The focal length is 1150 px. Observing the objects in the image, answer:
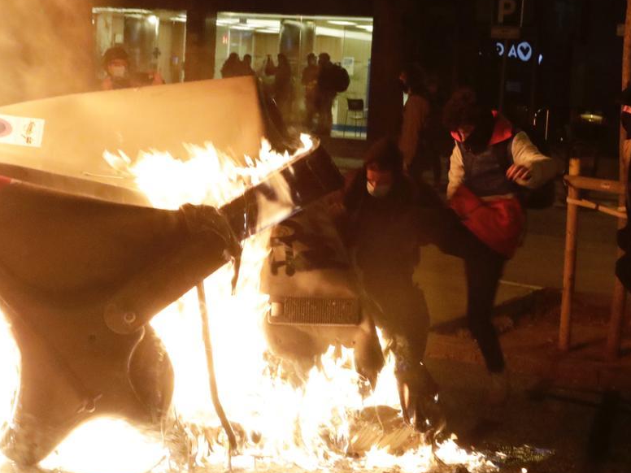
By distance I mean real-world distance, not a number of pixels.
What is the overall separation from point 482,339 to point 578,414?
2.11ft

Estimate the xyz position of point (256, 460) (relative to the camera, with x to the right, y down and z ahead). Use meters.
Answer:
(-0.24, 0.93, 4.76)

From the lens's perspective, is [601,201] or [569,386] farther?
[601,201]

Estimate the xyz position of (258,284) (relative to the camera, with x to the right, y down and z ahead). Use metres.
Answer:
(-0.22, 0.18, 4.46)

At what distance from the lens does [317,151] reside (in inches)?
166

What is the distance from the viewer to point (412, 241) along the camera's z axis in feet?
20.4

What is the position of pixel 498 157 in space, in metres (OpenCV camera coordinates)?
(0.99, -0.43, 6.26)

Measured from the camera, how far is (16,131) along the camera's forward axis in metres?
4.09

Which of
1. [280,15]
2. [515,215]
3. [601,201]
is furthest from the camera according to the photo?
[280,15]

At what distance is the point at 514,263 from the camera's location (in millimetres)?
10938

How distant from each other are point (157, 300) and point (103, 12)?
23946 mm

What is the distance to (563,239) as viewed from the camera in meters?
12.9

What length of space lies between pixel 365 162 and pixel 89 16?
3.99 m

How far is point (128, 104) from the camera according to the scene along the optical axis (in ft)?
13.7

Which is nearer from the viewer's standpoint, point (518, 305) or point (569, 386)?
point (569, 386)

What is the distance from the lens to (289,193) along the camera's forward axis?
4088 millimetres

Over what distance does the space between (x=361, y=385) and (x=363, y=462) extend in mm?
371

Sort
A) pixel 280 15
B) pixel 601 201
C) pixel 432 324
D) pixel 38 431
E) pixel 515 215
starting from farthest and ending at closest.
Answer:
pixel 280 15 > pixel 601 201 > pixel 432 324 > pixel 515 215 > pixel 38 431

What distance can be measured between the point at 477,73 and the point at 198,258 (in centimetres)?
2375

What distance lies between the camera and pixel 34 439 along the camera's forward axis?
3972 mm

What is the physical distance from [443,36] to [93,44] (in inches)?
744

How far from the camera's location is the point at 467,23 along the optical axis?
27.5m

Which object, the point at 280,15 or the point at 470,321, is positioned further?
the point at 280,15
